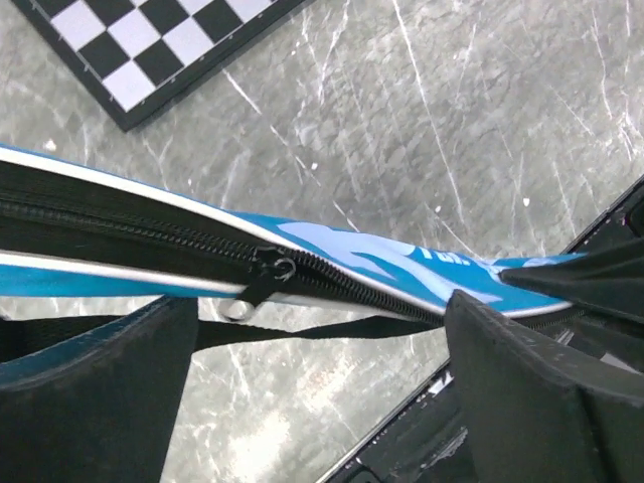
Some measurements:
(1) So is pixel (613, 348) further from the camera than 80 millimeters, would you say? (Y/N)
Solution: Y.
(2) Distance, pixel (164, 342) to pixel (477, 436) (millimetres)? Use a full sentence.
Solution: Between pixel (164, 342) and pixel (477, 436), the distance is 89 millimeters.
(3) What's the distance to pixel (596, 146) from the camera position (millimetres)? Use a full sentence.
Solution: Along the camera's viewing axis, pixel (596, 146) is 497 millimeters out.
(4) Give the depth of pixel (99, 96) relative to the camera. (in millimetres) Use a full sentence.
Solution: From the look of it, pixel (99, 96) is 418 millimeters from the camera.
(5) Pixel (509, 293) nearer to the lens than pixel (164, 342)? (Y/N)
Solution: N.
